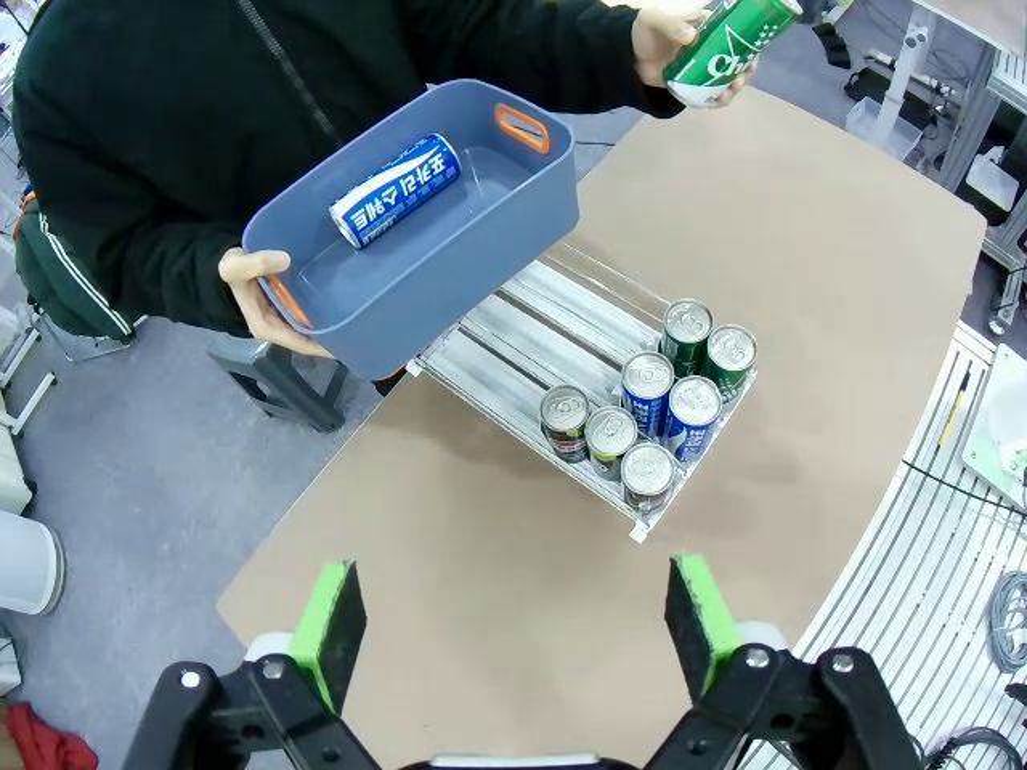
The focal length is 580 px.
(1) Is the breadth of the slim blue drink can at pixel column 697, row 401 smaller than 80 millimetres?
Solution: Yep
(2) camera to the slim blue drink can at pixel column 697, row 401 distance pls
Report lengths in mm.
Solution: 534
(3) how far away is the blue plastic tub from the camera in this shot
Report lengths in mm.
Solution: 415
